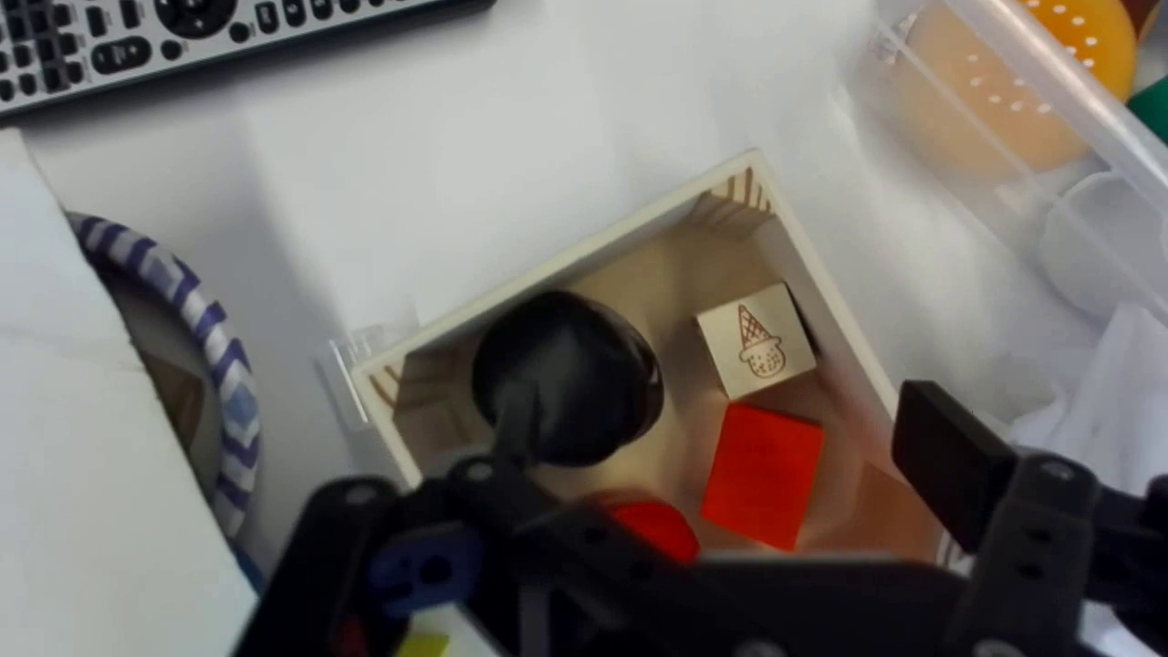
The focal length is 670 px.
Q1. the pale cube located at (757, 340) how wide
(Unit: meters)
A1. 0.031

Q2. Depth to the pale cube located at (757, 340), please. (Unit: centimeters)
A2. 21.1

